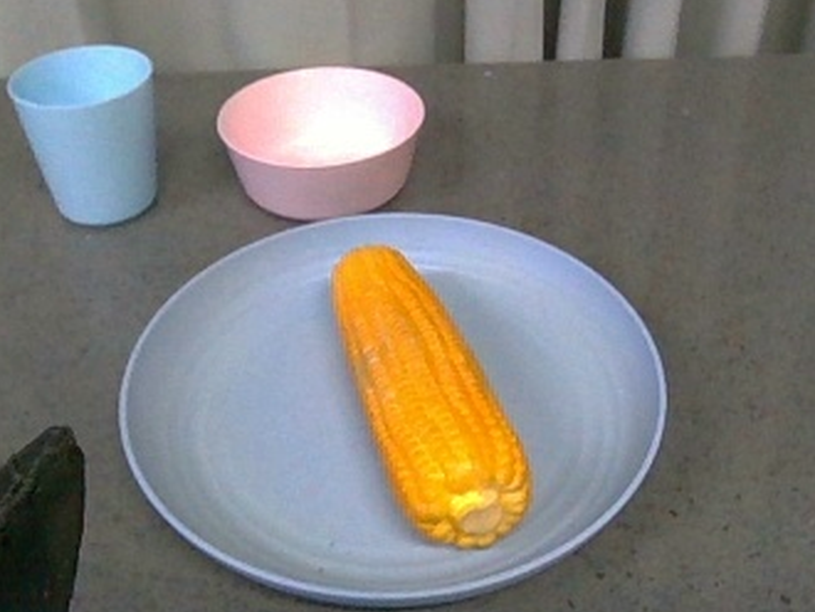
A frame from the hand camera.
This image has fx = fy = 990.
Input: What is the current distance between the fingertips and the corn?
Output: 253 mm.
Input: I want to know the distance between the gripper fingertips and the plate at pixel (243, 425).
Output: 329 mm.
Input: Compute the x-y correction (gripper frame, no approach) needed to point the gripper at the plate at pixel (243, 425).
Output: 77 mm to the left / 210 mm down.
